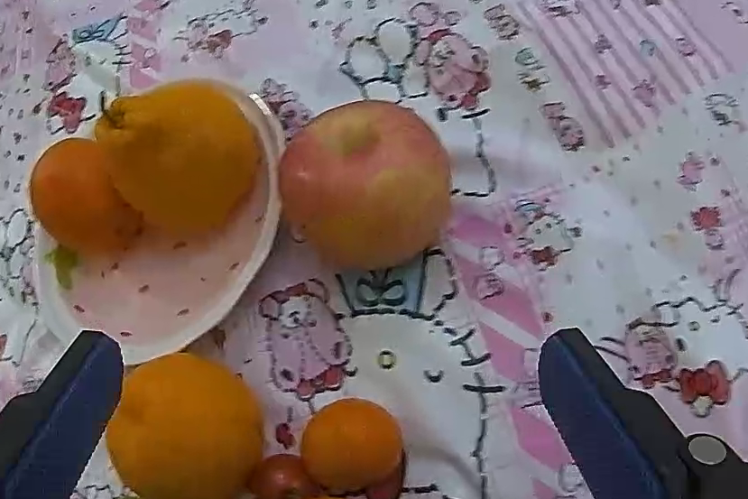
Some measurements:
Would swinging the camera right bring the plate at x=163, y=293 closer to the middle of the image? no
Numbering them 1 and 2 from the right in this photo, which gets number 1, the red apple at x=369, y=171 or the orange at x=183, y=432? the red apple
If the image is rotated 180 degrees, which side of the red apple at x=369, y=171 does the orange at x=183, y=432 end up on: right or left? right
Sweeping upward from the bottom border of the picture, would the red apple at x=369, y=171 be reached after the orange at x=183, y=432? yes
